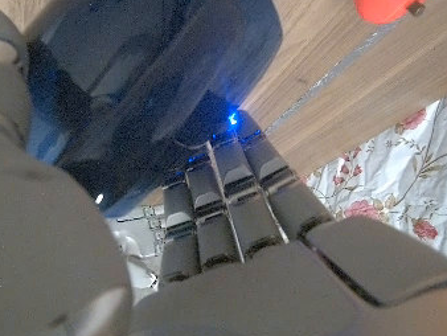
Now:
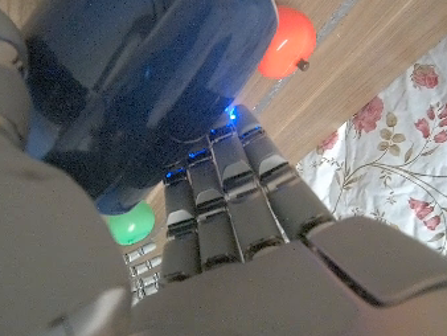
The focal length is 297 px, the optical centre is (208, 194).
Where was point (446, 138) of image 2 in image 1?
out of view
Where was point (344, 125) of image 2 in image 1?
[436, 103]
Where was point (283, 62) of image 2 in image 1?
[391, 2]
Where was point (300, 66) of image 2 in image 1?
[412, 10]
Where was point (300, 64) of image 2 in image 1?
[413, 7]
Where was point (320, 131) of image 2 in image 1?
[404, 107]
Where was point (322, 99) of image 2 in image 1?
[417, 67]
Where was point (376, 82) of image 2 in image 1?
out of view
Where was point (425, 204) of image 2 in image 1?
out of view
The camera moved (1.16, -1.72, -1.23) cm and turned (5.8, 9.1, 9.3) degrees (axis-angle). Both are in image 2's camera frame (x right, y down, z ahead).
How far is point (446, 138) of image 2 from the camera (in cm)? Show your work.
Match in image 1: out of view, so can't triangulate
Depth by eye ≈ 46.1 cm
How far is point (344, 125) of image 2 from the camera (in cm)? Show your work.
Match in image 1: (436, 103)
Lens distortion: small, but non-square pixels can throw off triangulation
Depth by eye ≈ 59.6 cm
